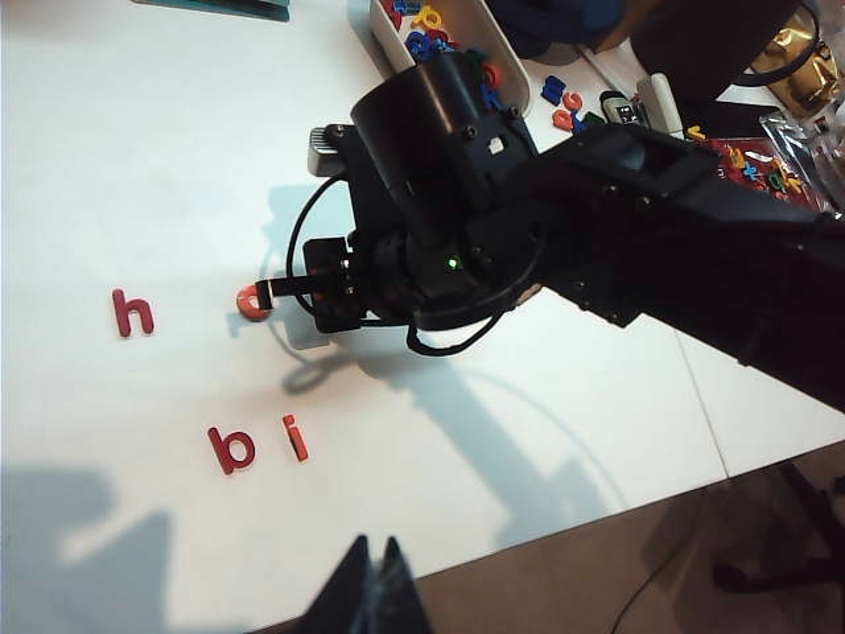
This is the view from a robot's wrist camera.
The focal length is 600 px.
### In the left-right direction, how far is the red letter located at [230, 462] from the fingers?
left 12.5 cm

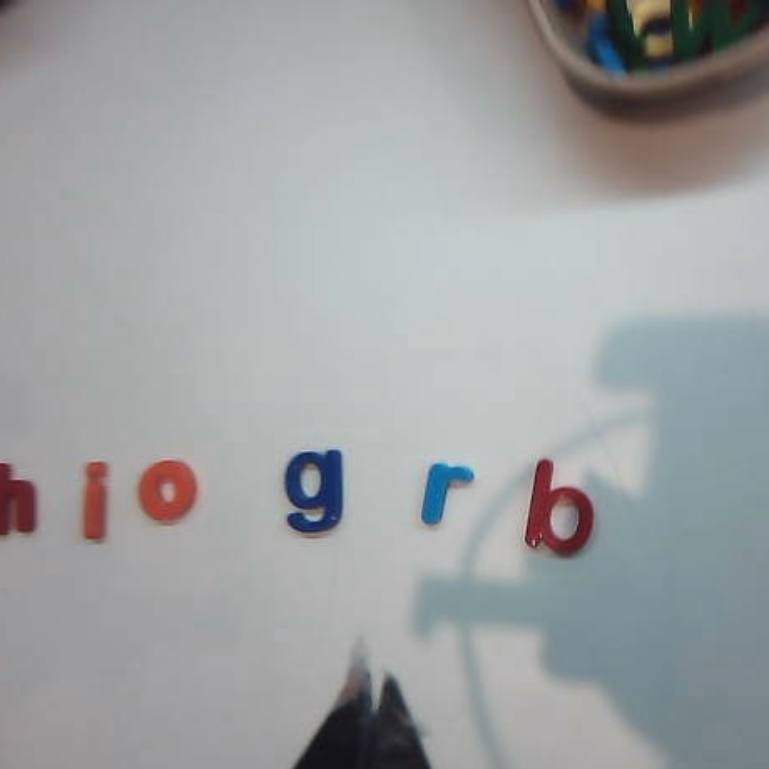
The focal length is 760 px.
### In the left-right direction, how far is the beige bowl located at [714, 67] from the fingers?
right 9.2 cm

